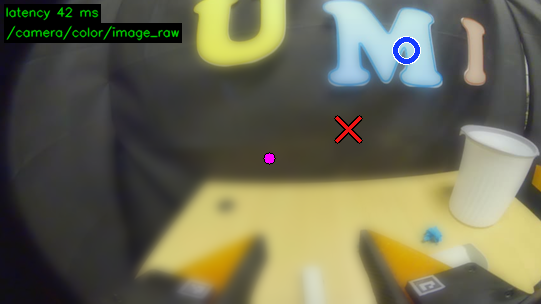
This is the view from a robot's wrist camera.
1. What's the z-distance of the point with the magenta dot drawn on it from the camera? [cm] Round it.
Approximately 60 centimeters.
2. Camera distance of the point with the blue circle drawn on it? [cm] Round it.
I'd estimate 40 centimeters.
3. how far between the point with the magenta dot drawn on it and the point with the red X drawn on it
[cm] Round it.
I get 25 centimeters.
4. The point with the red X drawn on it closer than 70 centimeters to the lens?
yes
